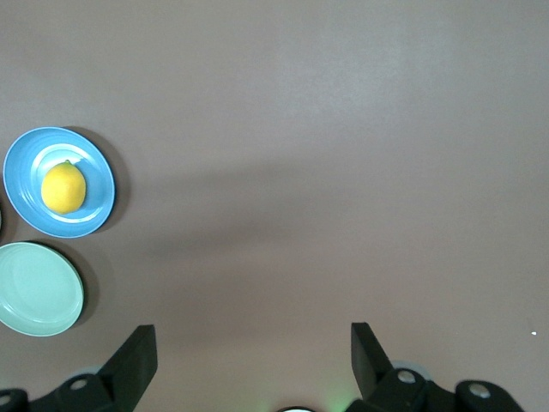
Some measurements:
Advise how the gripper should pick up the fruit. gently, around its middle
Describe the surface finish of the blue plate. smooth and glossy
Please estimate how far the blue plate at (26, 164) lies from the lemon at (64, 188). About 11.4 cm, straight-line.
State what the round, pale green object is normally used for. It is normally used for serving or holding food.
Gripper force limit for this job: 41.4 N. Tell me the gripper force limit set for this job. The gripper force limit is 41.4 N.
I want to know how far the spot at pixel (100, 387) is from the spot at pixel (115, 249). Looks like 58.6 cm.
